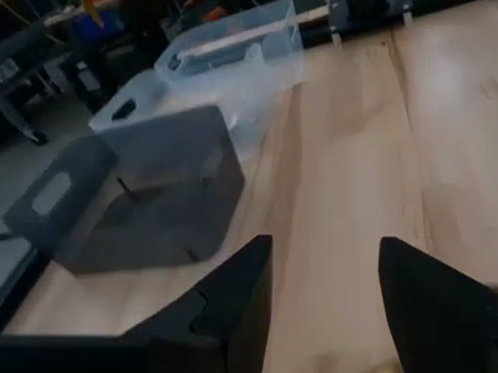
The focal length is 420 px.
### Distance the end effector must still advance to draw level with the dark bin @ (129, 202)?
Estimated 35.1 cm.

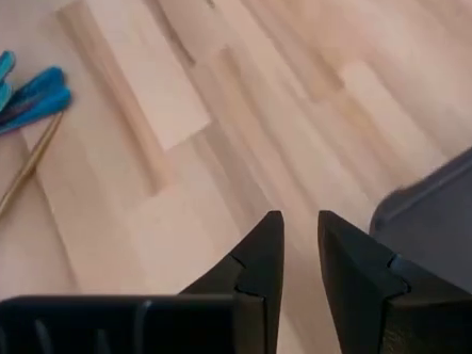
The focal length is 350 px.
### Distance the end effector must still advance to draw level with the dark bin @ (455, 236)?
Estimated 8.7 cm.

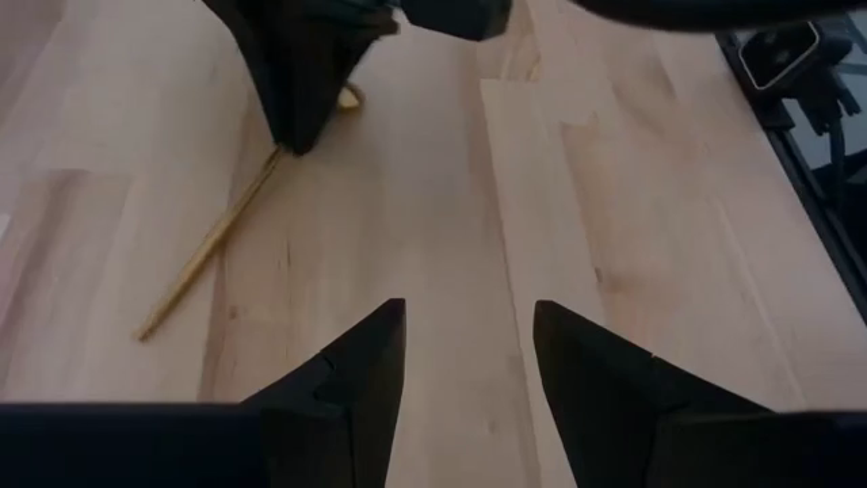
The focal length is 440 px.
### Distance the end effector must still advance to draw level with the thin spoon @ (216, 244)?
Estimated 9.7 cm.

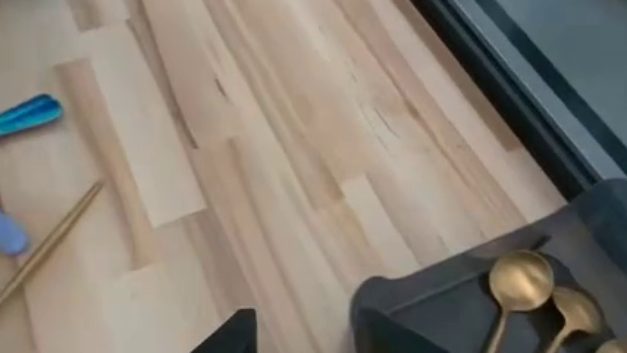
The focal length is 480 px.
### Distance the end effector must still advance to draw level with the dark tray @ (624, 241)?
Estimated 17.2 cm.

